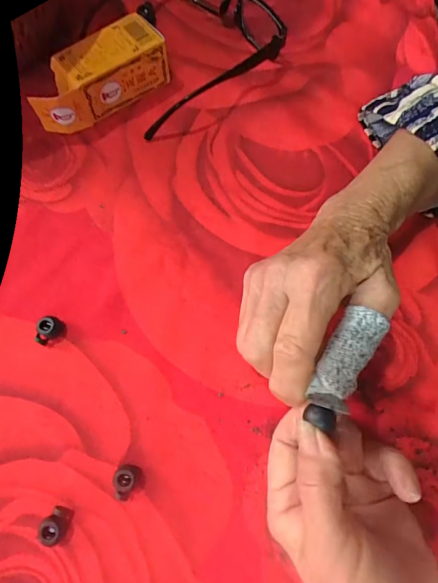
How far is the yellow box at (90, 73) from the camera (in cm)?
29.4
